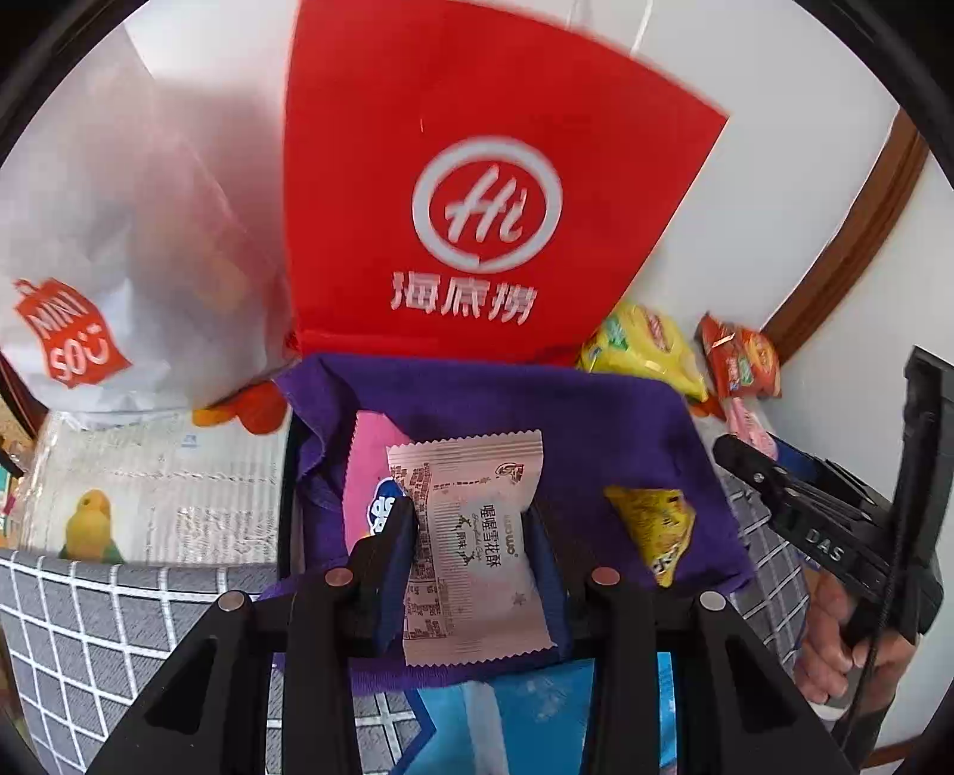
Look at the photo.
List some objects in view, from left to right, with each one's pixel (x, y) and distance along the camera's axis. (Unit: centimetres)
pink snack packet: [370, 490]; 16.3 cm
red paper bag: [463, 180]; 16.2 cm
purple cloth: [598, 431]; 30.2 cm
yellow chip bag: [634, 340]; 33.3 cm
yellow chip bag: [660, 523]; 21.9 cm
red snack packet: [742, 361]; 40.0 cm

